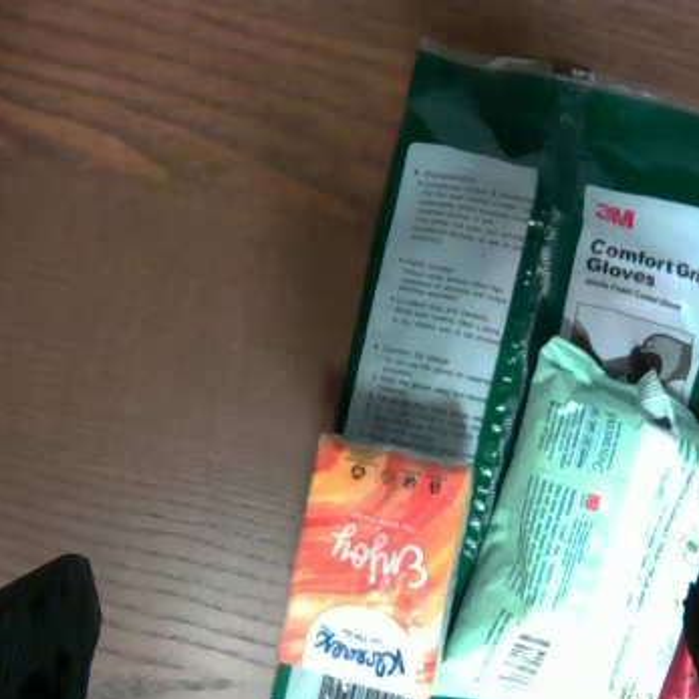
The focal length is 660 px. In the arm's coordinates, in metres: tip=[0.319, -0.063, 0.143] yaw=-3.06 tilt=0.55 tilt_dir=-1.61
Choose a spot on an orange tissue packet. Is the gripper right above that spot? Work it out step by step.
Orange tissue packet: pixel (389, 494)
Going straight down, the gripper lands at: (358, 504)
Error right in the picture ≈ 0.009 m
Error up in the picture ≈ 0.002 m
Picture right, in the arm's axes = (cos(yaw), sin(yaw)) = (cos(-3.06), sin(-3.06)) = (-0.997, -0.082)
Picture up, in the arm's axes = (-sin(yaw), cos(yaw)) = (0.082, -0.997)
Move = error right * picture right + error up * picture up = 0.009 * (-0.997, -0.082) + 0.002 * (0.082, -0.997) = (-0.009, -0.003) m
New position = tip + move = (0.319, -0.063) + (-0.009, -0.003) = (0.310, -0.066) m
Distance to move = sqrt((-0.009)^2 + (-0.003)^2) = 0.009 m
Lined up (within 0.02 m)? 0.009 < 0.02, so yes
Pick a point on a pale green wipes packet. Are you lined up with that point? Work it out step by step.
Pale green wipes packet: pixel (621, 472)
Going straight down, the gripper lands at: (358, 504)
Error right in the picture ≈ 0.084 m
Error up in the picture ≈ 0.009 m
Picture right, in the arm's axes = (cos(yaw), sin(yaw)) = (cos(-3.06), sin(-3.06)) = (-0.997, -0.082)
Picture up, in the arm's axes = (-sin(yaw), cos(yaw)) = (0.082, -0.997)
Move = error right * picture right + error up * picture up = 0.084 * (-0.997, -0.082) + 0.009 * (0.082, -0.997) = (-0.083, -0.016) m
New position = tip + move = (0.319, -0.063) + (-0.083, -0.016) = (0.236, -0.079) m
Distance to move = sqrt((-0.083)^2 + (-0.016)^2) = 0.085 m
Lined up (within 0.02 m)? 0.085 >= 0.02, so no
